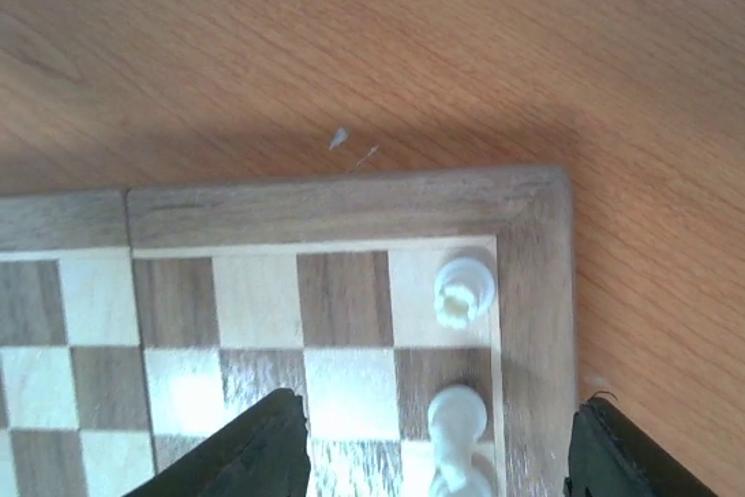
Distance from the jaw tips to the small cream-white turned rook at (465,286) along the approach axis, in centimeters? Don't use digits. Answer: six centimetres
